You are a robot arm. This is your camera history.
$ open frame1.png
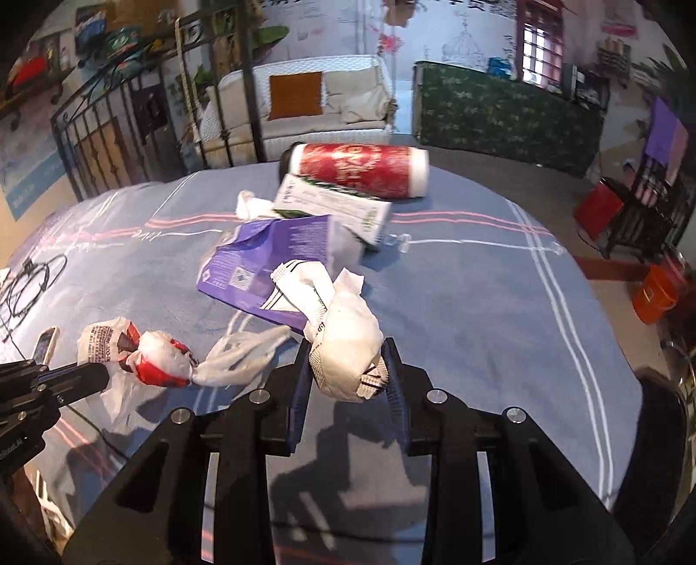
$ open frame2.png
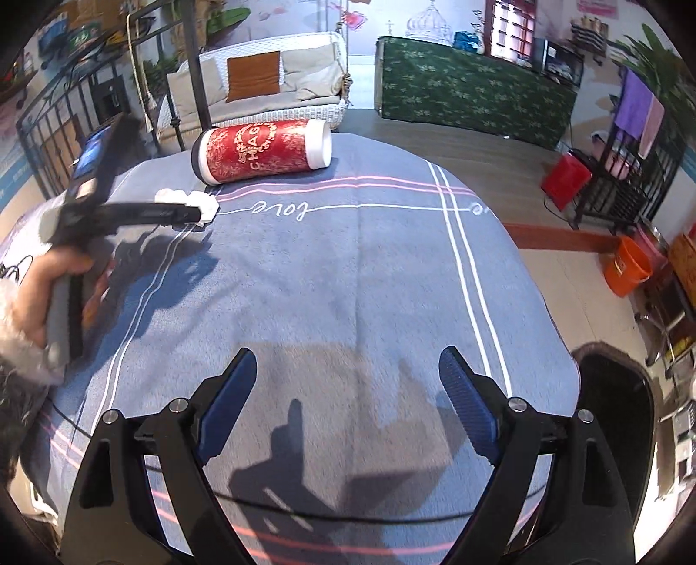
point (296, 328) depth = 18.9 cm
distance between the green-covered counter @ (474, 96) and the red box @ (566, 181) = 111.8 cm
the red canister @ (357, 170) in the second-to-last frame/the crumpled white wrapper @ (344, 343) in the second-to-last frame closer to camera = The crumpled white wrapper
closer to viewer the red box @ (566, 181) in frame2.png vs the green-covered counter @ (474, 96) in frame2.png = The red box
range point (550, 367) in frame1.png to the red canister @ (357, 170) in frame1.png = 28.7 cm
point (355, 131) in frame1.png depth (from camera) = 119.0 cm
